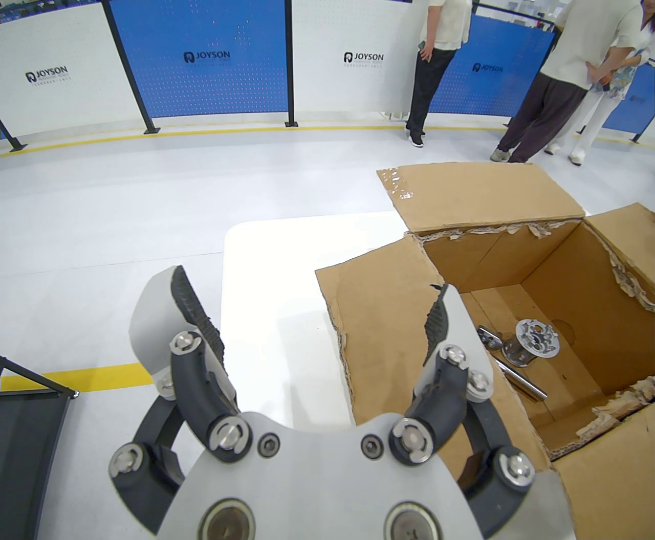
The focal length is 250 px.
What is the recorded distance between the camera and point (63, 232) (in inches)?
57.33

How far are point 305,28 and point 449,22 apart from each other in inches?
49.81

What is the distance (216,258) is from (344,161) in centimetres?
149.1

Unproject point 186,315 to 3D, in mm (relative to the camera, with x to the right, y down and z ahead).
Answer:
(-47, 15, 87)

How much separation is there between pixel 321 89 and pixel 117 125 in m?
2.159

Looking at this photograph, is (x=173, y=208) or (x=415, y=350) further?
(x=173, y=208)

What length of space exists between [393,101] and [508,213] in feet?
10.301

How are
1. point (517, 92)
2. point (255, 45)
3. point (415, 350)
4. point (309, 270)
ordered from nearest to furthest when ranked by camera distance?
point (415, 350) < point (309, 270) < point (255, 45) < point (517, 92)

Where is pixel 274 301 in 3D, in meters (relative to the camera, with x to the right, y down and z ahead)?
(-0.070, 0.046, 0.401)

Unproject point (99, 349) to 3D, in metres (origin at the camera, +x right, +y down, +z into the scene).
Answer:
(-0.956, 0.332, 1.020)

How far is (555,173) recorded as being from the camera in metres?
2.358

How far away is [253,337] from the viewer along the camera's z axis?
0.360 m

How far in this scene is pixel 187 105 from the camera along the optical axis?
7.912ft

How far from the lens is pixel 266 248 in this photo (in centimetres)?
47.6

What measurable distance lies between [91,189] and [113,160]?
0.460 meters

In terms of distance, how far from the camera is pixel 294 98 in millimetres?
2563

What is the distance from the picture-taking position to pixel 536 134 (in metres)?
1.852

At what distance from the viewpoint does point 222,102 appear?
8.064ft

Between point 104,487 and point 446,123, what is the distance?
163.06 inches

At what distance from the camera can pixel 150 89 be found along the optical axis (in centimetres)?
223.3

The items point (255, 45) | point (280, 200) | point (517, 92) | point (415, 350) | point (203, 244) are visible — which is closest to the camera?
point (415, 350)

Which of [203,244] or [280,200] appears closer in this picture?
[203,244]

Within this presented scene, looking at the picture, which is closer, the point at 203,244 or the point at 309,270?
the point at 309,270
